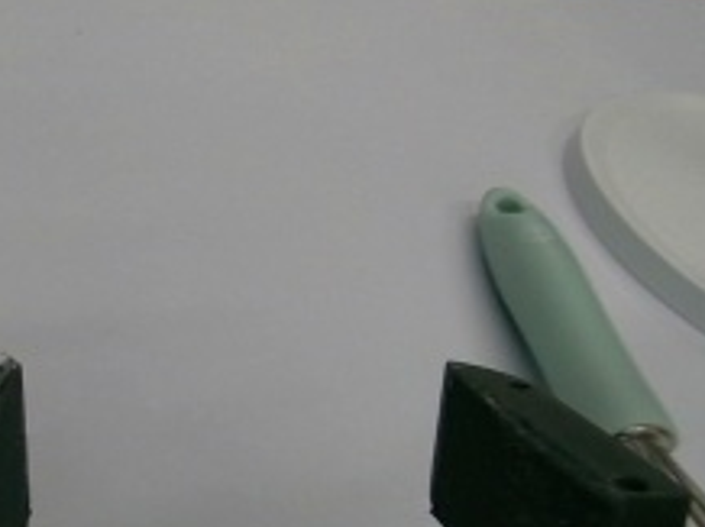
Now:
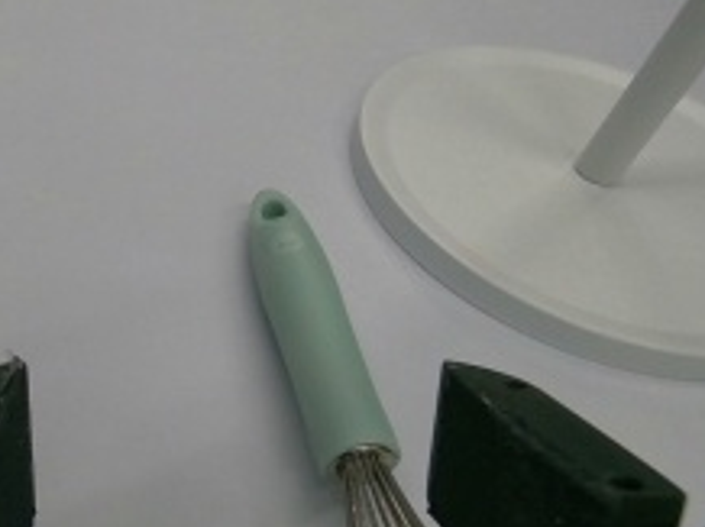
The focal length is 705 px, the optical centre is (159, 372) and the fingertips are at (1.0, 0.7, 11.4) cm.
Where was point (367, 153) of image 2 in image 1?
[591, 173]
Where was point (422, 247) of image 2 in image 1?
[650, 266]
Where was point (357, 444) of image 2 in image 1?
[630, 425]
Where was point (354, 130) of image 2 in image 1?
[570, 155]
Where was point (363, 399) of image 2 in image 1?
[632, 384]
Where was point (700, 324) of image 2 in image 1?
out of view
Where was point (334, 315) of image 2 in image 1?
[588, 305]
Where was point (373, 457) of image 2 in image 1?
[645, 439]
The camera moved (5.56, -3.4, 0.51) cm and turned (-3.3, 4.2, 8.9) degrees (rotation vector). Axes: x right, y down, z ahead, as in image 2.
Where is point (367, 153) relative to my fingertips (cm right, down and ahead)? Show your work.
In image 1: (591, 173)
Lens distortion: small
Corrected for the turn = (591, 173) rotated by (3.3, -4.2, -8.9) degrees = (493, 78)
Parallax in x = 493 - 367 = 126 px
Pixels from centre = 493 - 159 = 334 px
Depth = (focal length * move right - pixels from centre * move ahead) / parallax = (705 * 5.56 - 334 * 0.51) / 126 = (3919.8 - 170.34) / 126 = 3749.46 / 126 = 29.8 cm
Right of the camera = (x - centre x) * depth / focal length = (367 - 159) * 29.8 / 705 = 8.8 cm
Down from the camera = (y - centre y) * depth / focal length = (153 - 372) * 29.8 / 705 = -9.3 cm
Offset = (right, down, depth) - fingertips = (8.8, -9.3, 29.8) - (1.0, 0.7, 11.4) = (7.8, -10.0, 18.4) cm
Between the fingers? no
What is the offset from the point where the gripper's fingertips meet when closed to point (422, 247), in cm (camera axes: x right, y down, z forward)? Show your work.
In image 1: (650, 266)
Lens distortion: small
Corrected for the turn = (650, 266) rotated by (3.3, -4.2, -8.9) degrees = (559, 161)
Parallax in x = 559 - 422 = 137 px
Pixels from centre = 559 - 159 = 400 px
Depth = (focal length * move right - pixels from centre * move ahead) / parallax = (705 * 5.56 - 400 * 0.51) / 137 = (3919.8 - 204) / 137 = 3715.8 / 137 = 27.1 cm
Right of the camera = (x - centre x) * depth / focal length = (422 - 159) * 27.1 / 705 = 10.1 cm
Down from the camera = (y - centre y) * depth / focal length = (247 - 372) * 27.1 / 705 = -4.8 cm
Offset = (right, down, depth) - fingertips = (10.1, -4.8, 27.1) - (1.0, 0.7, 11.4) = (9.1, -5.5, 15.7) cm
Between the fingers? no
